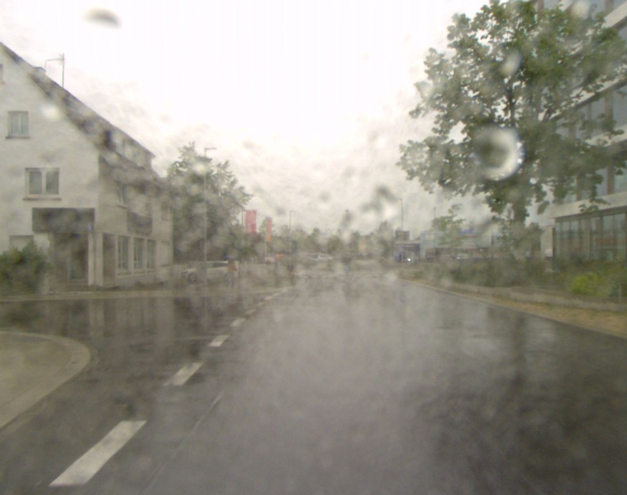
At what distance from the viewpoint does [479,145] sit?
2867 centimetres

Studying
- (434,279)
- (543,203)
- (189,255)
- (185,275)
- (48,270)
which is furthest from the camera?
(189,255)

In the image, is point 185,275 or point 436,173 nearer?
point 436,173

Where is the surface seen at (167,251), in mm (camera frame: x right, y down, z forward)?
(-10543, 335, 36650)

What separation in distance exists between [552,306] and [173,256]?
2792 cm

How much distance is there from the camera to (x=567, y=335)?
11.3m

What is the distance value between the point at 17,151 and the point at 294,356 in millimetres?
21135

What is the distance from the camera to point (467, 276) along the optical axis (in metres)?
29.4

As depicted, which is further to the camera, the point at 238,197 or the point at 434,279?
the point at 238,197

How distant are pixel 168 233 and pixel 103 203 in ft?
41.3

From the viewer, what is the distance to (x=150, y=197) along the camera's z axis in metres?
32.9

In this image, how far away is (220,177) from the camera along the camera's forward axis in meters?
47.4

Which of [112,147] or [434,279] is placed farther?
[434,279]

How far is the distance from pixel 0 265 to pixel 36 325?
3328 millimetres

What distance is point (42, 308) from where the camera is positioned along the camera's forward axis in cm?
2376

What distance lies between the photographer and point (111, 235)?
26002mm

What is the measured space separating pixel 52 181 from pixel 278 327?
16919 mm

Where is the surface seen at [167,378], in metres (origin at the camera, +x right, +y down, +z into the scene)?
(-2.18, 1.93, 7.50)

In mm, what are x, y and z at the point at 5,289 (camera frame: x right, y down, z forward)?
(-13892, 1901, 22908)

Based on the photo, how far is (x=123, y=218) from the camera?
27.2m

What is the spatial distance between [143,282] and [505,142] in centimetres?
2124

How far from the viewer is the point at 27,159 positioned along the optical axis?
78.5 ft

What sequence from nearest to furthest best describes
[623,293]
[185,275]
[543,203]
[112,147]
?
[623,293], [543,203], [112,147], [185,275]
